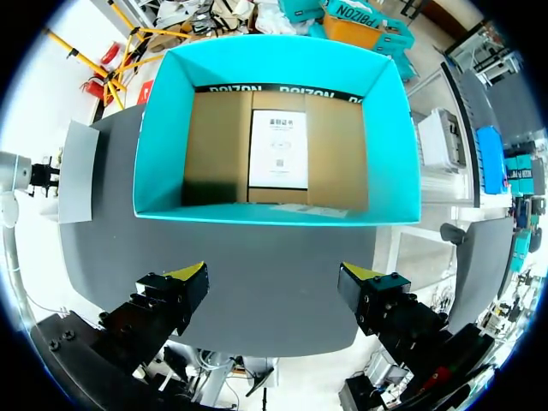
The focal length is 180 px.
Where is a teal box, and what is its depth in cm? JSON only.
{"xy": [200, 66], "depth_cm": 25.0}
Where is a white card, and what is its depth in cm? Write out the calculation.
Position in the image: (278, 158)
Endpoints: (251, 148), (307, 150)
Size in pixels = sqrt((307 - 251)**2 + (150 - 148)**2) = 56 px
Actual size ~ 11.1 cm
Depth = focal length * actual size / size in pixels = 180 * 11.1 / 56 = 35.7 cm
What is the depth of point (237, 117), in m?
0.343
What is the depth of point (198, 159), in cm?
34.1
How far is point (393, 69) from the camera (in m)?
0.200
